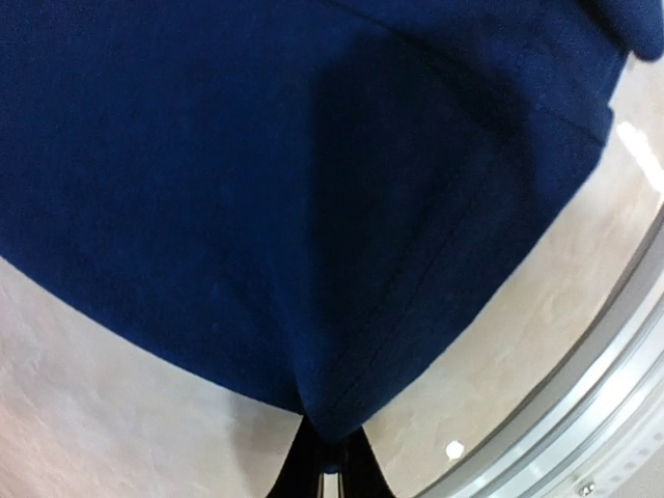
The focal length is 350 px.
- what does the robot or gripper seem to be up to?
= handling a piece of cloth
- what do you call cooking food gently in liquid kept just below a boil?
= simmering
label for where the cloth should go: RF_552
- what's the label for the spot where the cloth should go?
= the cloth should go to RF_552.
- Next: the point at 347,375 or the point at 477,42, which is closer to the camera?
= point at 477,42
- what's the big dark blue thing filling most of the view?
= a piece of fabric
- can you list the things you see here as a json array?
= ["dark blue fabric", "black gripper tips", "pale marbled surface", "curved silvery metal rail", "screw"]
